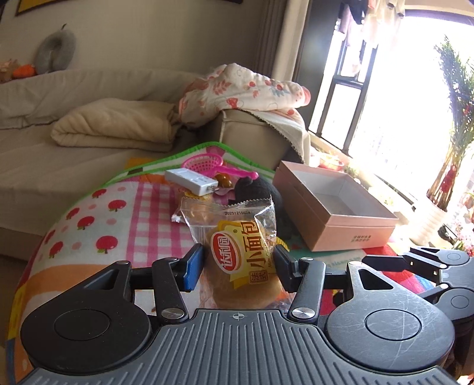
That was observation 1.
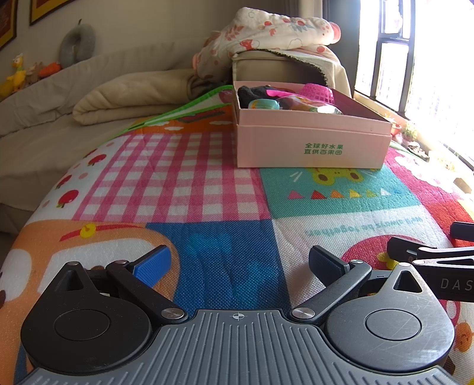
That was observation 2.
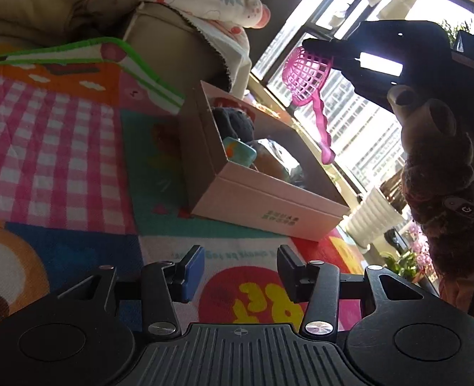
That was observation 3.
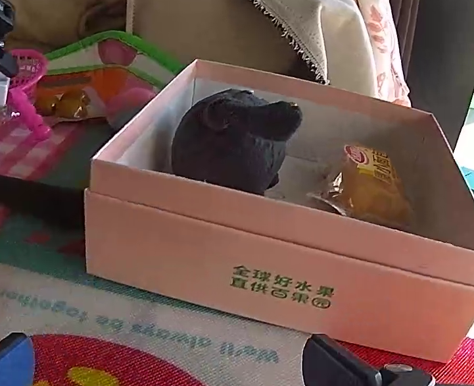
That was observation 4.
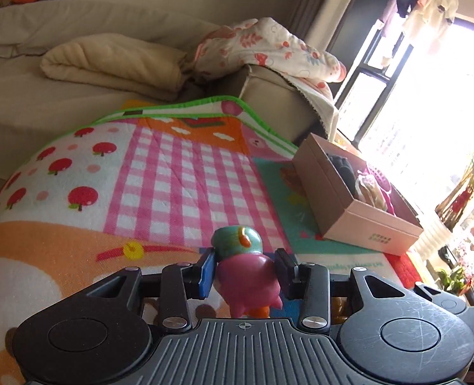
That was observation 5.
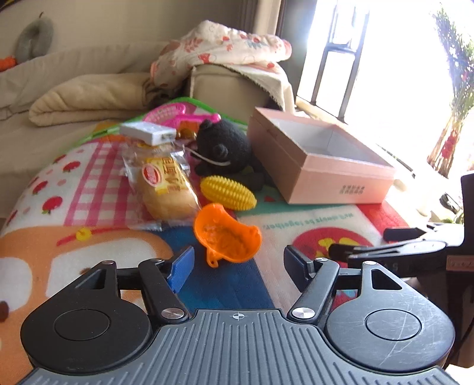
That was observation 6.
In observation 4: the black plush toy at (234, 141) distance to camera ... 11 in
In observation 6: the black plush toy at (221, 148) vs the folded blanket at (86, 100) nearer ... the black plush toy
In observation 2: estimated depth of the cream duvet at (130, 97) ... 23 in
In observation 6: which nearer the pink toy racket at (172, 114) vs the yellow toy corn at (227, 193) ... the yellow toy corn
